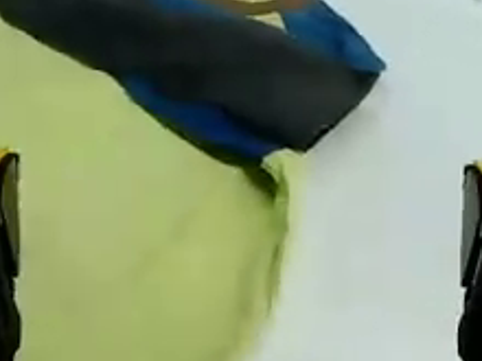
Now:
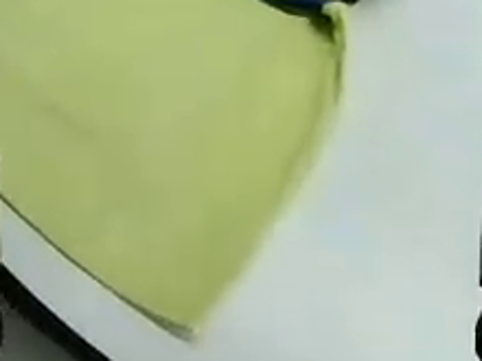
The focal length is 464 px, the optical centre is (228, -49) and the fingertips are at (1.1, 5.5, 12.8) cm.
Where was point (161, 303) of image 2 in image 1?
out of view
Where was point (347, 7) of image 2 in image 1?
[296, 157]
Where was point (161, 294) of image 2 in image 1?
out of view
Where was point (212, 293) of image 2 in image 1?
out of view
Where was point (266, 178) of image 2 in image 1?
out of view
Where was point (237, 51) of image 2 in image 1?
[145, 220]
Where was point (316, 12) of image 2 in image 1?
[255, 165]
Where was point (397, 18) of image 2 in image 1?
[367, 151]
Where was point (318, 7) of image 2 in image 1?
[258, 159]
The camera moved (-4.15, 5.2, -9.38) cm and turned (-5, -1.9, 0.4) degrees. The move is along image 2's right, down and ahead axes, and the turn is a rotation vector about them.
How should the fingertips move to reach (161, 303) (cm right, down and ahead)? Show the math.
In image 1: out of view, so can't triangulate
Depth ≈ 16.5 cm
Right of the camera ≈ -3.1 cm
Down from the camera ≈ 16.1 cm
Offset = (right, down, depth) - fingertips = (-3.1, 16.1, 16.5) - (1.1, 5.5, 12.8) = (-4.2, 10.6, 3.7) cm
Between the fingers? no
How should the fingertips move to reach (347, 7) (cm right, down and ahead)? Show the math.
In image 1: (296, 157)
Lens distortion: too large to triangulate
Depth ≈ 34.1 cm
Right of the camera ≈ 9.0 cm
Down from the camera ≈ 4.3 cm
Offset = (right, down, depth) - fingertips = (9.0, 4.3, 34.1) - (1.1, 5.5, 12.8) = (7.9, -1.2, 21.3) cm
Between the fingers? no
